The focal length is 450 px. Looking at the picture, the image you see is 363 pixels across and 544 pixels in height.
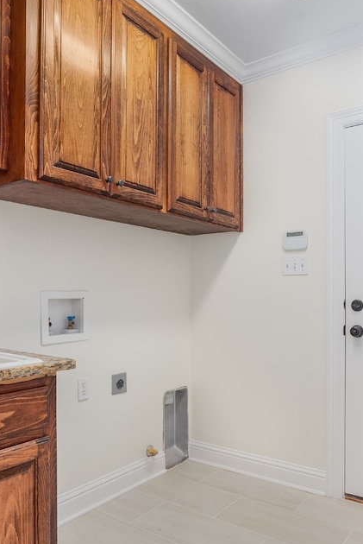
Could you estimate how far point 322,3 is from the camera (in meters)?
2.25

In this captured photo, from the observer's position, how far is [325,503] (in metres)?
2.31

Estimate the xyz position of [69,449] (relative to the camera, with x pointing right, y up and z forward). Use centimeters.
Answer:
(-55, -87, 214)

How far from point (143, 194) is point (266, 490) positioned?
69.6 inches

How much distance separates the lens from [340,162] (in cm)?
249

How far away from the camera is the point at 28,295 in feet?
6.57

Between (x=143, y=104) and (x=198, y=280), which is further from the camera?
(x=198, y=280)

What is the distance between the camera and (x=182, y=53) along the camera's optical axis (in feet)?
7.75

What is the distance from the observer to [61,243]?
217 cm

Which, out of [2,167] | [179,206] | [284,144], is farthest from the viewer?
[284,144]

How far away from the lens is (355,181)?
2439 mm

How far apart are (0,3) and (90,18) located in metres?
0.36

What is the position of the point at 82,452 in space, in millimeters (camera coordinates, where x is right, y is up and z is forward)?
(-502, -911, 2204)

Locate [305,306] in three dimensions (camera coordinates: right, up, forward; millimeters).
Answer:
(708, -199, 2563)

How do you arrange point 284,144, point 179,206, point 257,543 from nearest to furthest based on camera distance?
1. point 257,543
2. point 179,206
3. point 284,144

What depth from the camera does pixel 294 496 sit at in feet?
7.85

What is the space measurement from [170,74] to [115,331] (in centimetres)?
133

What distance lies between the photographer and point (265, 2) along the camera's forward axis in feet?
7.31

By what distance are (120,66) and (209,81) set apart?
75 cm

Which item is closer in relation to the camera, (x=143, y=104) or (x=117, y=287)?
(x=143, y=104)

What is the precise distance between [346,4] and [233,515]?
100 inches

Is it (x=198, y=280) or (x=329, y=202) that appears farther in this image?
(x=198, y=280)

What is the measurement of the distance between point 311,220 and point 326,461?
134 cm
